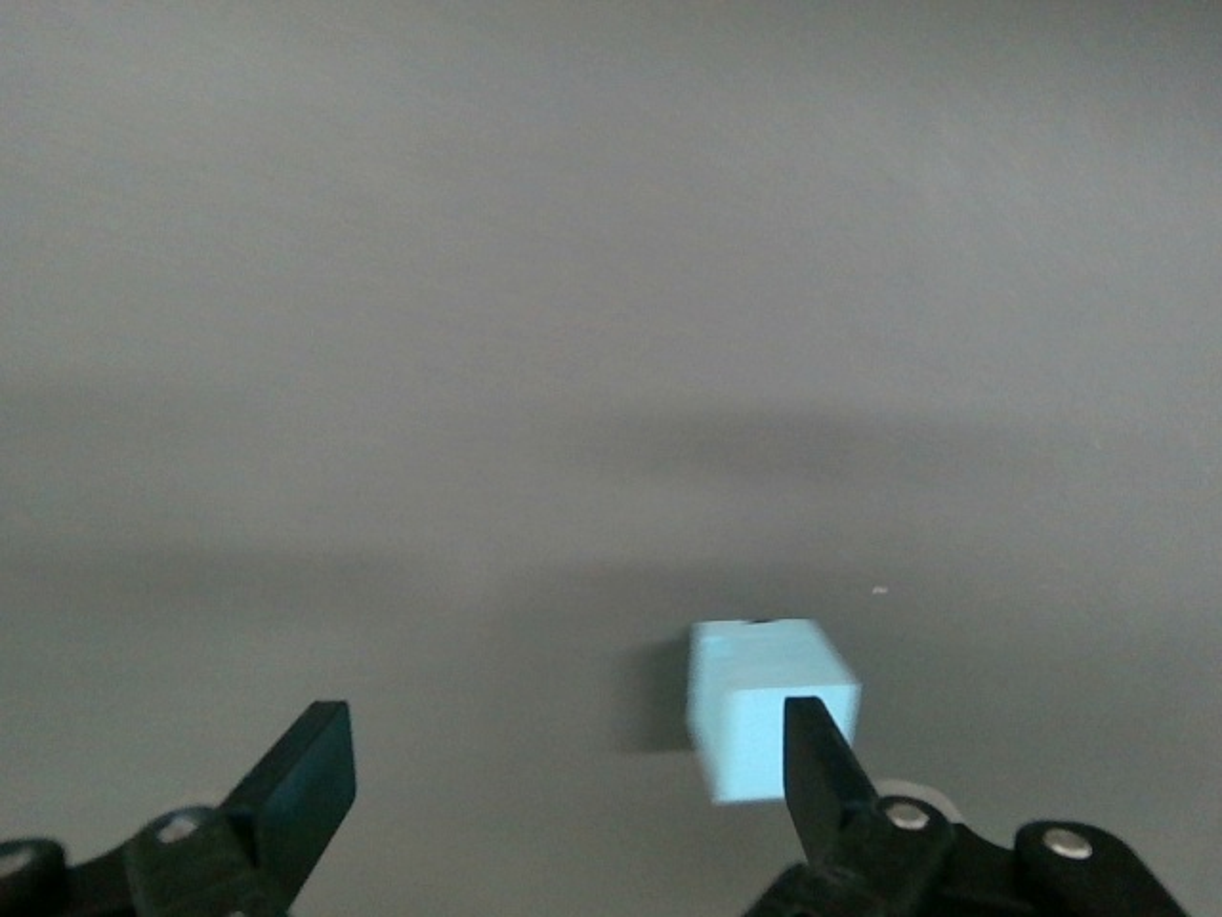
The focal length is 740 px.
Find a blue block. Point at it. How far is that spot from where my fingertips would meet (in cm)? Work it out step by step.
Where the fingertips would meet: pixel (570, 746), depth ~ 16.4 cm
Blue block: pixel (764, 703), depth ~ 31.0 cm
Ahead = object depth - fingertip depth = 31.0 - 16.4 = 14.6 cm
Right of the fingertips ~ 7.2 cm
Down from the fingertips ~ 3.7 cm
Straight-line distance = sqrt(ahead**2 + right**2 + down**2) = sqrt(14.6**2 + 7.2**2 + 3.7**2) = 16.7 cm
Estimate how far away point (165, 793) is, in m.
0.365
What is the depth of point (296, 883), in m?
0.124
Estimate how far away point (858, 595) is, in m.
0.377
